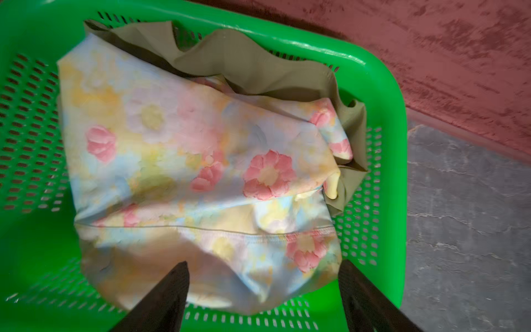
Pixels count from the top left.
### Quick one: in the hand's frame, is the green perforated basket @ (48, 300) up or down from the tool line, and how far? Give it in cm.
Move the gripper 6.0 centimetres down.

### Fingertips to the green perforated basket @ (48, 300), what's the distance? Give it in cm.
I estimate 17.2 centimetres.

